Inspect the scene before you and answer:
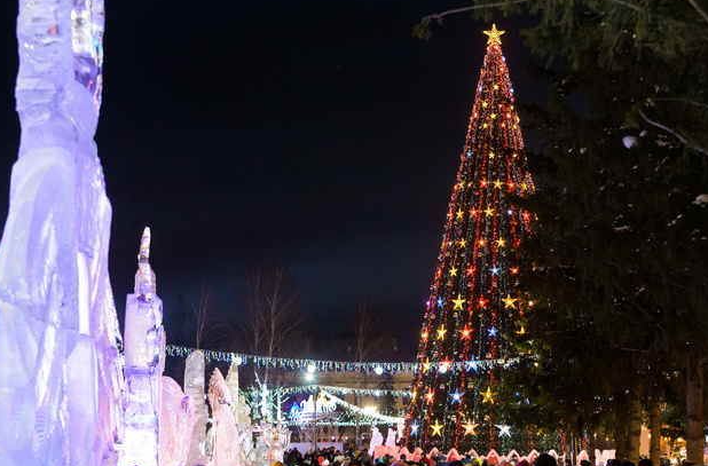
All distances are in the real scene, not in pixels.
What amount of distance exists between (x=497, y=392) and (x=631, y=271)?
43.6 feet

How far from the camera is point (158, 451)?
1052 centimetres

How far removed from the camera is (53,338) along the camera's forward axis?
425 centimetres

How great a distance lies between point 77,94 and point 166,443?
346 inches

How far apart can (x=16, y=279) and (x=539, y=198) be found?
15.6m

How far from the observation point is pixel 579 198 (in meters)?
15.7

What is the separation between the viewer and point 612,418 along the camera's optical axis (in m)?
21.5

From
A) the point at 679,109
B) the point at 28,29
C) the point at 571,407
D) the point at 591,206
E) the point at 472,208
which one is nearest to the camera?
the point at 28,29

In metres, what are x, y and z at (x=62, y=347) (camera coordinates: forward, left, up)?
(4.28, 1.39, -0.55)

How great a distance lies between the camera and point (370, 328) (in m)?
52.7

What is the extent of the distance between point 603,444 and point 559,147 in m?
29.4

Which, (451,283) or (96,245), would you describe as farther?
(451,283)

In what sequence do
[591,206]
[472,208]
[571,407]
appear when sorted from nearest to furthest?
[591,206], [571,407], [472,208]

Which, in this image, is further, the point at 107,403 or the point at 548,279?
the point at 548,279

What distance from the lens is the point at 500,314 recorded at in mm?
22462

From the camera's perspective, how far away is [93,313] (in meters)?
4.59

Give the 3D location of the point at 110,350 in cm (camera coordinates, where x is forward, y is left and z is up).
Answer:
(506, 137, -67)

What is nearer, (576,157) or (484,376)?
(576,157)

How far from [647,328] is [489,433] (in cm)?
1506

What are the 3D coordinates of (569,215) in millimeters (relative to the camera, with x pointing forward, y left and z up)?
(16685, -4003, 319)

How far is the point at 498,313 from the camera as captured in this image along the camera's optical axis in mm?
22461

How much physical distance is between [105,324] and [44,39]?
1550mm

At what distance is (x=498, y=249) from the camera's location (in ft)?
96.5
